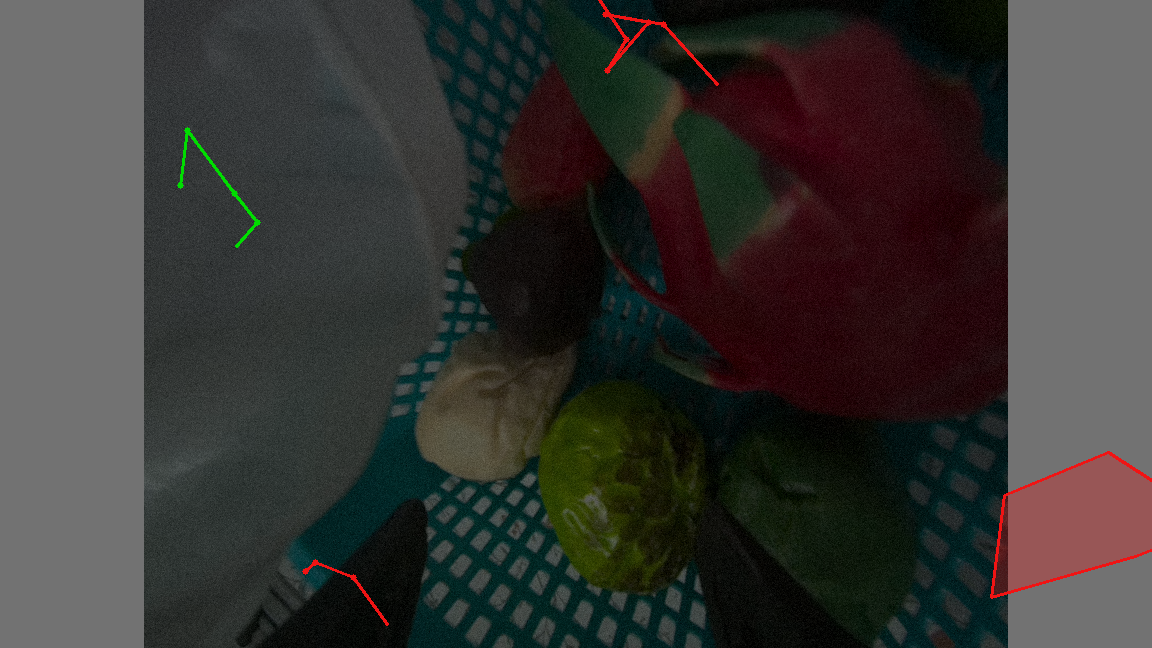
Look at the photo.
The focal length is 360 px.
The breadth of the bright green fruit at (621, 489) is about 0.07 m.
